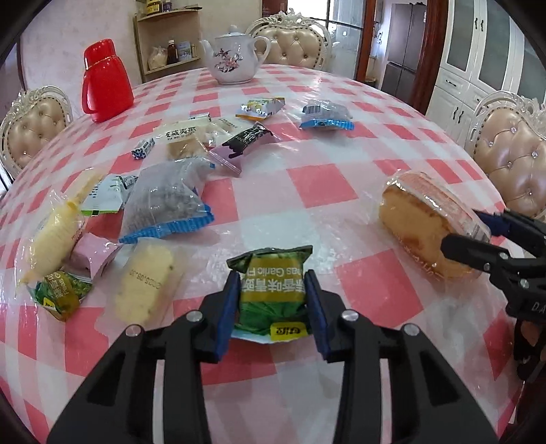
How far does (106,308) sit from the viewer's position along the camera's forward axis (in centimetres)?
11.0

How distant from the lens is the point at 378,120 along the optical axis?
1.063 feet

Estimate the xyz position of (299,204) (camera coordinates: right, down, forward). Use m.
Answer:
(0.023, -0.018, 0.178)

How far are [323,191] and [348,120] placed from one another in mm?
122

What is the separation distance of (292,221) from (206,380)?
12.9 centimetres

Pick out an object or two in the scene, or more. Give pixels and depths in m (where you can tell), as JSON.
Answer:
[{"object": "red thermos jug", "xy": [106, 80]}, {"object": "white floral teapot", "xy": [234, 58], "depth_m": 0.385}, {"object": "red-and-white checked table", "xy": [320, 181], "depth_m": 0.199}]

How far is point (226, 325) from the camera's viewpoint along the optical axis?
7.7 cm

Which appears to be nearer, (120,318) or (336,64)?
(120,318)

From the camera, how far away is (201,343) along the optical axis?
0.064 meters

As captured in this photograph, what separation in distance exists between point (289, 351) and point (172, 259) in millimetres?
90

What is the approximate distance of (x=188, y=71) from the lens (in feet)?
2.242

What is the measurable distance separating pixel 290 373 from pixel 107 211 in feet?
0.616

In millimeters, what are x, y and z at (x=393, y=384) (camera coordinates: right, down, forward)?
(46, 60, 52)

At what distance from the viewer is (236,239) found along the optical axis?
0.154m

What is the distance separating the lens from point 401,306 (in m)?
0.119

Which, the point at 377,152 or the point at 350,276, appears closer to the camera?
the point at 350,276

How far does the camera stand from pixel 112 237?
5.93 inches
